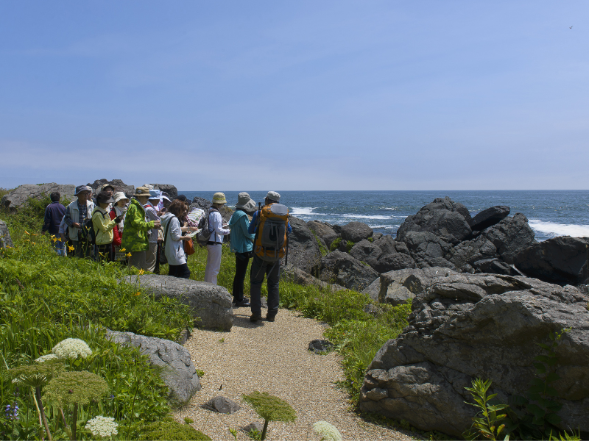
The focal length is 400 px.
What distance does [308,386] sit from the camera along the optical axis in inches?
178

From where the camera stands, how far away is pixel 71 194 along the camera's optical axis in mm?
18676

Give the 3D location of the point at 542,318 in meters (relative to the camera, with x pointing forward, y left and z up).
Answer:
(3.47, -2.23, -0.88)

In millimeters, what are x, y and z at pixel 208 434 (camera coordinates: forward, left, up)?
(3248, 697, -1752)

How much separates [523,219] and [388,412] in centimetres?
2386

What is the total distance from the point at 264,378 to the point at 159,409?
5.46 feet

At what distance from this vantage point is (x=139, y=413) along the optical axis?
2986 millimetres

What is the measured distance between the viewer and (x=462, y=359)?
3.88 m

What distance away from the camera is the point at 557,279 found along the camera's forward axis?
57.2ft

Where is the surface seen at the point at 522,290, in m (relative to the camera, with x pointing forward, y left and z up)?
(3.93, -2.32, -0.72)

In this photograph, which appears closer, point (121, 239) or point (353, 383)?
point (353, 383)

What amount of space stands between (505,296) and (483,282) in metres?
0.53

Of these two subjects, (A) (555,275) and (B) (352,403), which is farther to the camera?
(A) (555,275)

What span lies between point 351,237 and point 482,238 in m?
7.98

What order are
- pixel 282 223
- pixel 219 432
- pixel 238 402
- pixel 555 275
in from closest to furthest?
pixel 219 432 < pixel 238 402 < pixel 282 223 < pixel 555 275

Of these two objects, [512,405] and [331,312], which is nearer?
[512,405]

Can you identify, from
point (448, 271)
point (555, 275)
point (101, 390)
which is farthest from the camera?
point (555, 275)

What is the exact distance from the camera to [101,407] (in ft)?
9.20

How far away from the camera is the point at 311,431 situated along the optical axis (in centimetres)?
347

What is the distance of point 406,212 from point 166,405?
61249mm

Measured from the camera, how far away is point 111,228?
22.6 ft

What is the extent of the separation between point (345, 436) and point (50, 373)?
262 centimetres

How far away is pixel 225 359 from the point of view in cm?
500
